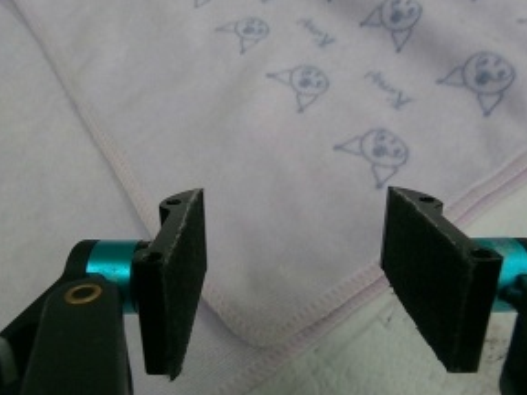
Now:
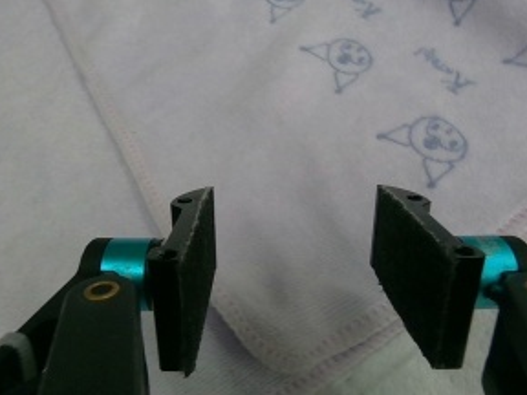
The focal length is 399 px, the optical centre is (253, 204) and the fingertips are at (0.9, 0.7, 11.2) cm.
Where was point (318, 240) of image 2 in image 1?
[286, 236]
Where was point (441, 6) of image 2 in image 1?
[385, 36]
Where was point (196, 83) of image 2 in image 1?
[178, 107]
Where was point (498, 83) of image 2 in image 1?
[433, 99]
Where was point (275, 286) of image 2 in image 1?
[251, 275]
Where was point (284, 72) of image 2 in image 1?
[253, 95]
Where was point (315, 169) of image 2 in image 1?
[282, 177]
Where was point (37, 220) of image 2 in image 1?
[40, 232]
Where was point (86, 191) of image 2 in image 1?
[84, 204]
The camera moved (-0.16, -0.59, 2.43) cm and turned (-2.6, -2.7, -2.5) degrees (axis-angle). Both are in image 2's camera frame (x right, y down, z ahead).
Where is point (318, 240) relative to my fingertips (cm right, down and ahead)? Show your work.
Same point in image 1: (286, 236)
Lens distortion: small
Without the rotation = (286, 236) rotated by (2.6, 2.7, 2.5) degrees = (304, 220)
Parallax in y = 220 - 240 = -20 px
Pixels from centre = 220 - 204 = 16 px
Depth = (focal length · move down - pixels from centre · move ahead) / parallax = (399 · (-0.59) - 16 · 2.43) / (-20) = (-235.41 - 38.88) / (-20) = -274.29 / (-20) = 13.7 cm
Right of the camera = (x - centre x) · depth / focal length = (318 - 253) · 13.7 / 399 = 2.2 cm
Down from the camera = (y - centre y) · depth / focal length = (240 - 204) · 13.7 / 399 = 1.2 cm
From the fingertips = (right, down, depth) - fingertips = (2.2, 1.2, 13.7) - (0.9, 0.7, 11.2) = (1.3, 0.5, 2.5) cm
Between the fingers? no
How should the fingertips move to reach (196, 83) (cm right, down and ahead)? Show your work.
Same point in image 1: (178, 107)
Lens distortion: small
Without the rotation = (178, 107) rotated by (2.6, 2.7, 2.5) degrees = (201, 86)
Parallax in x = 201 - 196 = 5 px, too small to triangulate
Estimated depth ≈ 17.4 cm
Right of the camera = (x - centre x) · depth / focal length = (196 - 253) · 17.4 / 399 = -2.5 cm
Down from the camera = (y - centre y) · depth / focal length = (83 - 204) · 17.4 / 399 = -5.3 cm
From the fingertips = (right, down, depth) - fingertips = (-2.5, -5.3, 17.4) - (0.9, 0.7, 11.2) = (-3.4, -6.0, 6.2) cm
Between the fingers? no
